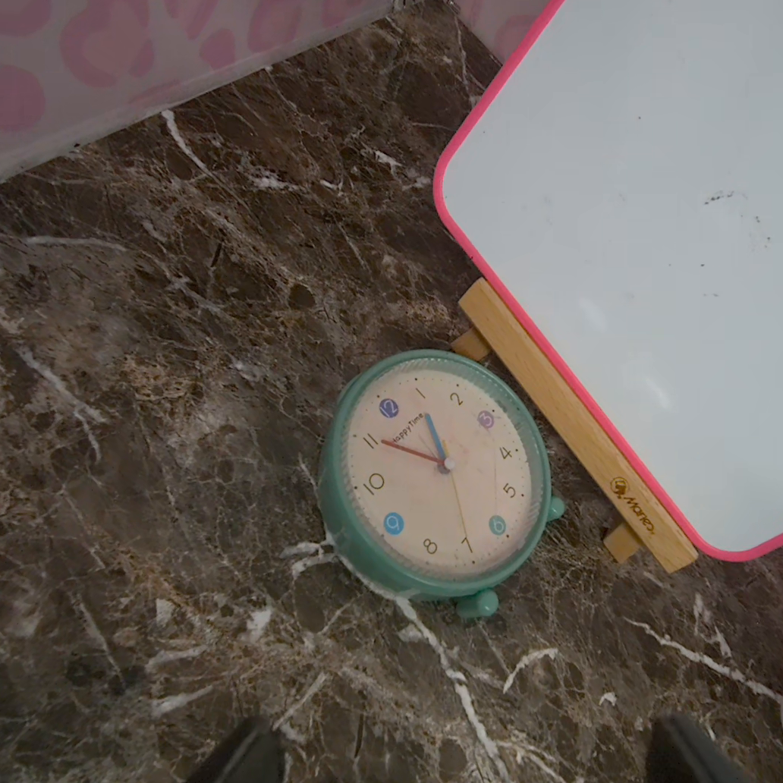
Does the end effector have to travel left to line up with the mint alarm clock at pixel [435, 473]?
yes

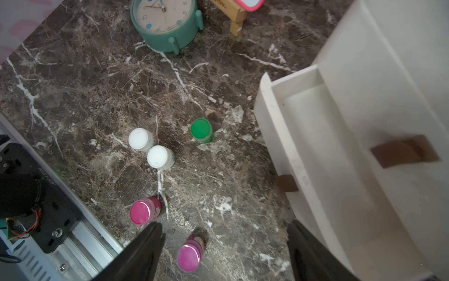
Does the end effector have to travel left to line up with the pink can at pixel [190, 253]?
yes

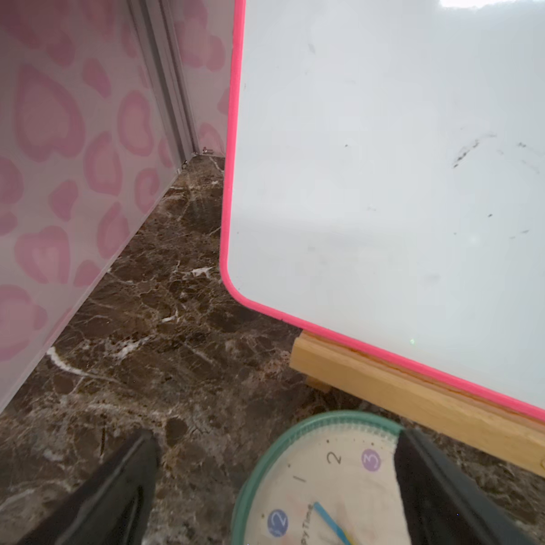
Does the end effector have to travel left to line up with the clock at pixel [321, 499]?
no

